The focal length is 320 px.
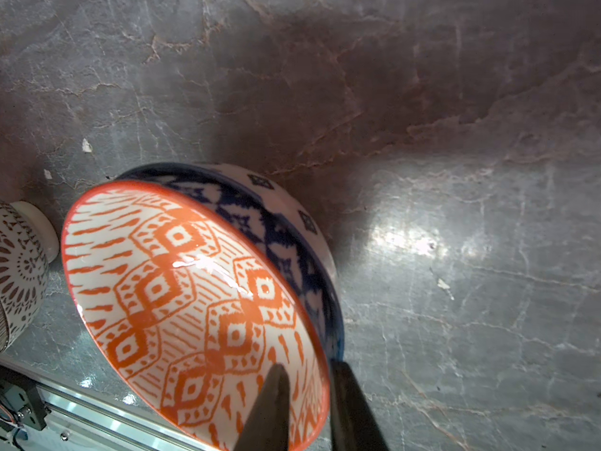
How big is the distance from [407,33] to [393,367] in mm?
163

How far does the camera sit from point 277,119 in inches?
5.92

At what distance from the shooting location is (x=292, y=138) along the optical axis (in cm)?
15.2

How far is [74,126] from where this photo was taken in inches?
7.64

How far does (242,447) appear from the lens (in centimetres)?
6.9

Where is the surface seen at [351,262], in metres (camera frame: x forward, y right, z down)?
(0.171, 0.027, 0.018)

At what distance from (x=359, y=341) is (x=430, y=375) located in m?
0.04

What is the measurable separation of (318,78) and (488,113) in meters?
0.07

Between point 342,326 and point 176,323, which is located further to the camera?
point 176,323

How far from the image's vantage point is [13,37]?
0.18 meters

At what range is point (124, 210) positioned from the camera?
133 millimetres

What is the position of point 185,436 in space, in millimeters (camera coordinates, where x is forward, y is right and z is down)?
(302, -103, 174)

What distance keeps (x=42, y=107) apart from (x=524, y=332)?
29.4cm

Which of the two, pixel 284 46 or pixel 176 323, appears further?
pixel 176 323

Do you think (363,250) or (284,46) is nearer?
(284,46)

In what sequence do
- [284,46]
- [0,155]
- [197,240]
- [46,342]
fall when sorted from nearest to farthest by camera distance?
1. [284,46]
2. [197,240]
3. [0,155]
4. [46,342]

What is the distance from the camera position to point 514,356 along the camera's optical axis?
16.3 centimetres

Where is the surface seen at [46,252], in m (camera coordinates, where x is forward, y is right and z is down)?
(0.233, -0.180, 0.017)

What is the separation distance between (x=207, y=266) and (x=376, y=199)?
0.09 m

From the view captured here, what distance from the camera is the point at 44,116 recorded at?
0.20 metres

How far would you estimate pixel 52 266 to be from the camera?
0.860 ft

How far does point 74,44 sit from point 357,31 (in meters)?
0.15

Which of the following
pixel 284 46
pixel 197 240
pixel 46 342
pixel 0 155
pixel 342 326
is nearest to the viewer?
pixel 342 326
